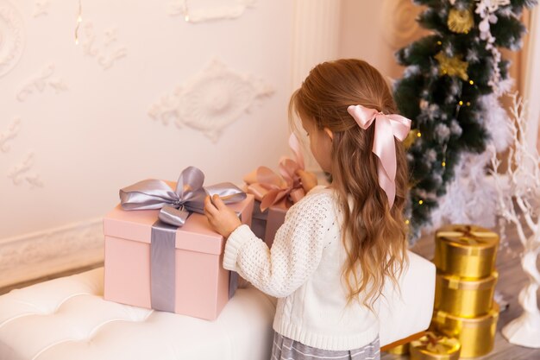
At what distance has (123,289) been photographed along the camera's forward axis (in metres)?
1.88

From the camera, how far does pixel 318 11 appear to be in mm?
3607

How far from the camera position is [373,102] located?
168cm

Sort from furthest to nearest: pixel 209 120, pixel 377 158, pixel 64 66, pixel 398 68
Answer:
pixel 398 68, pixel 209 120, pixel 64 66, pixel 377 158

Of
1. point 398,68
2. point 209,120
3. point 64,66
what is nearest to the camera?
point 64,66

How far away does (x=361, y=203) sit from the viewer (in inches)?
67.1

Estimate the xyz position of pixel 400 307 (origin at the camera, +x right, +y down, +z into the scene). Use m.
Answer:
(0.39, 0.39, 2.19)

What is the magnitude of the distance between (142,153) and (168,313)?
1.50 m

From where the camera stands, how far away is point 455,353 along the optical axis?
8.20ft

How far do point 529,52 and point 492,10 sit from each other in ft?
4.82

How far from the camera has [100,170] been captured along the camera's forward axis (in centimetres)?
313

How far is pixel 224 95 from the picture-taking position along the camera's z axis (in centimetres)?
341

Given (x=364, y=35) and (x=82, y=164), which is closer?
(x=82, y=164)

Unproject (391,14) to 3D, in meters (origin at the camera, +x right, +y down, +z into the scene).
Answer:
(0.64, -0.88, 3.85)

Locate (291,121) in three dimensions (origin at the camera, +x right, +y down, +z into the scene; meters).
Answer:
(0.05, -0.14, 1.73)

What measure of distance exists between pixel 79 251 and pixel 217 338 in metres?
1.55

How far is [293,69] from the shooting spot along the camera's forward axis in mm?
3645

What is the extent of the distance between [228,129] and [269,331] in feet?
5.63

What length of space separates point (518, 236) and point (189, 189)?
2291mm

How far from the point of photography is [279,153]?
3.74m

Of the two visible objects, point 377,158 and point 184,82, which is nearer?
point 377,158

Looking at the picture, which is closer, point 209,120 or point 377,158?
point 377,158

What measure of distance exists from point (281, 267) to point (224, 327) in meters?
0.26
